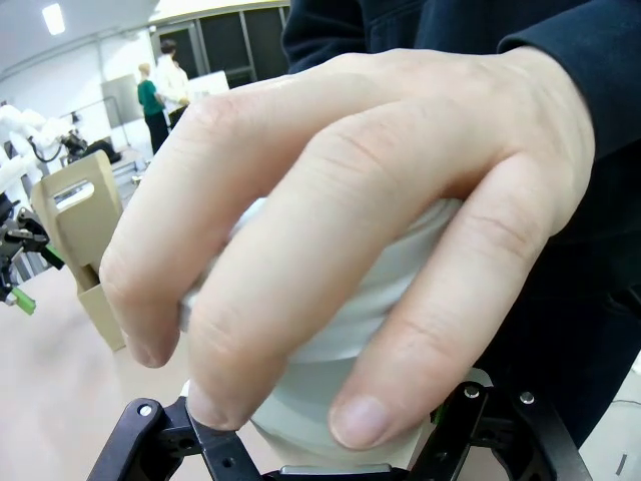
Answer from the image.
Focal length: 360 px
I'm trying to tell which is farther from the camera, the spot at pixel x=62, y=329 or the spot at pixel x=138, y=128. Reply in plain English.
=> The spot at pixel x=138, y=128 lies farther out.
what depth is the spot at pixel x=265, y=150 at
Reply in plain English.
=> The depth is 7.3 centimetres.
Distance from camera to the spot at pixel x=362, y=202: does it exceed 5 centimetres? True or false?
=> true
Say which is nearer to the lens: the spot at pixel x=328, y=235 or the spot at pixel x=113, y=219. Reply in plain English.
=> The spot at pixel x=328, y=235 is closer.
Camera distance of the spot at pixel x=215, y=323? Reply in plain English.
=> It's about 6.3 centimetres away.
